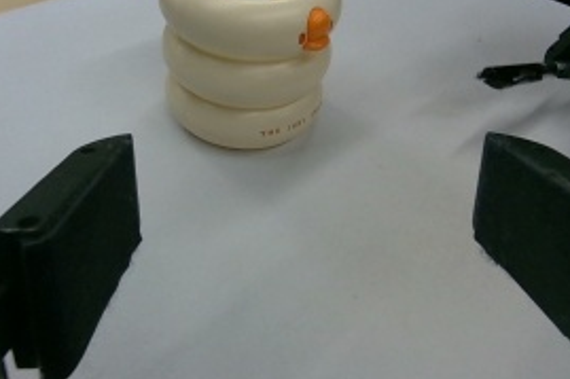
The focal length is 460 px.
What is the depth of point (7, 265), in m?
0.064
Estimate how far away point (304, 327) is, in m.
0.204
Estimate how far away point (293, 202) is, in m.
0.257
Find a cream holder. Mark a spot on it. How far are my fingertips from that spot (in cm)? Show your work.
Where the fingertips would meet: at (312, 153), depth ≈ 11.2 cm
Cream holder: at (244, 45), depth ≈ 22.9 cm
Ahead = object depth − fingertip depth = 22.9 − 11.2 = 11.7 cm
Right of the fingertips ≈ -2.3 cm
Down from the fingertips ≈ -4.7 cm
Total distance = √(ahead² + right² + down²) = √(11.7² + (-2.3)² + (-4.7)²) = 12.8 cm
